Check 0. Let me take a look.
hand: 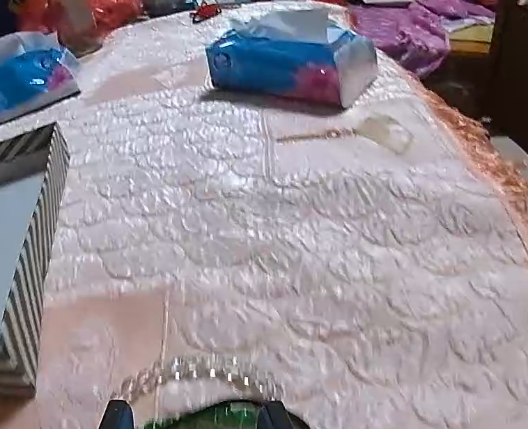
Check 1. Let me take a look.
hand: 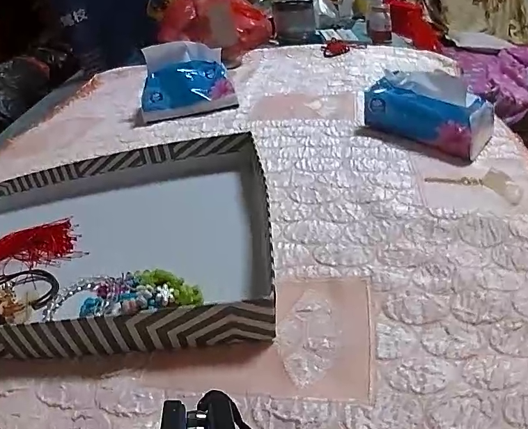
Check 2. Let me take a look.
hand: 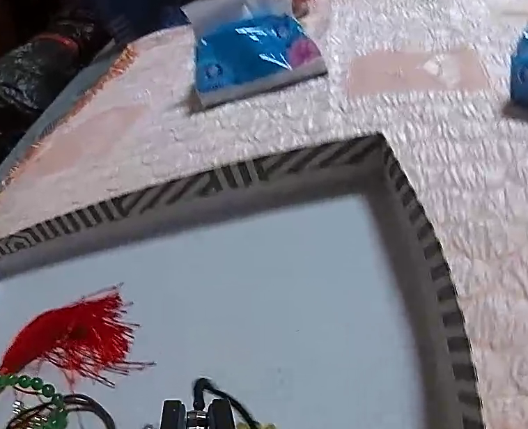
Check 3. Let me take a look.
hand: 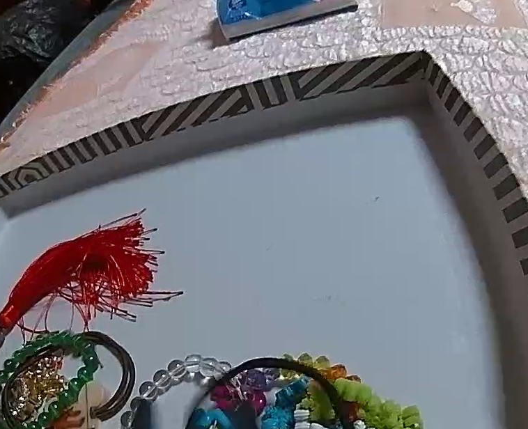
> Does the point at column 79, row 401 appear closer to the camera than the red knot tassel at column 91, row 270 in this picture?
yes
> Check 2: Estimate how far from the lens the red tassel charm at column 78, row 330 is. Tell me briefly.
About 24.6 centimeters from the camera.
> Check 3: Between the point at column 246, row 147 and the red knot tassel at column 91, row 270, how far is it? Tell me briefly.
approx 11.7 centimeters
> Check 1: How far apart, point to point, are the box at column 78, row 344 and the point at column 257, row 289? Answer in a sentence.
It comes to 12.2 centimeters.
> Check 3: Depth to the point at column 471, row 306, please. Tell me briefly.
About 15.5 centimeters from the camera.
